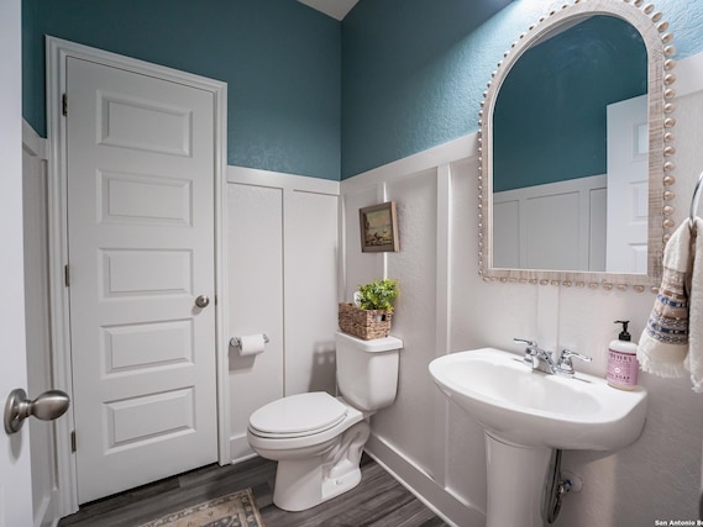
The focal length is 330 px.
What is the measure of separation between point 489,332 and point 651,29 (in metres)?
1.08

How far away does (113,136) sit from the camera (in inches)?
64.2

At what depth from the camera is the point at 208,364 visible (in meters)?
1.87

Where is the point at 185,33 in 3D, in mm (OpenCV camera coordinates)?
(-892, -1246, 1807)

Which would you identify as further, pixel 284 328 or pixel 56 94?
pixel 284 328

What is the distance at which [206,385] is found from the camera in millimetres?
1869

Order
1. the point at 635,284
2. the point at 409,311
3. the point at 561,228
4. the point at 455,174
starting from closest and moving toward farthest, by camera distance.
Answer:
the point at 635,284 < the point at 561,228 < the point at 455,174 < the point at 409,311

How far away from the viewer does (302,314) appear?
7.10 ft

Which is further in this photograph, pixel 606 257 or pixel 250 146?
pixel 250 146

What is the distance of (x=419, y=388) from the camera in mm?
1677

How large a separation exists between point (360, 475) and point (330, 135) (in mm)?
2110

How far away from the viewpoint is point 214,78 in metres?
1.88

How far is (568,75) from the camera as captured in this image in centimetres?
108

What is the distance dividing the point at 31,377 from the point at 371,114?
2.05m

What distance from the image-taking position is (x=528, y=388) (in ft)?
3.50

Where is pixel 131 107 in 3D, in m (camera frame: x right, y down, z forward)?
(-1.09, -0.77, 1.67)

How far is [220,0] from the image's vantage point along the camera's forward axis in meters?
1.88

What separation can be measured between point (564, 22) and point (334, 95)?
151 centimetres

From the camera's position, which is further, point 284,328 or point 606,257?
point 284,328

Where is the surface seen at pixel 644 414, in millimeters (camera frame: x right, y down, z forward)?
(805, 414, 856)

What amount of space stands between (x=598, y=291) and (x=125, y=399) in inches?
83.7

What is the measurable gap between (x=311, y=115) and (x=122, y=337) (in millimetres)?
1692

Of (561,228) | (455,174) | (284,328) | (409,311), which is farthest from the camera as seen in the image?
(284,328)
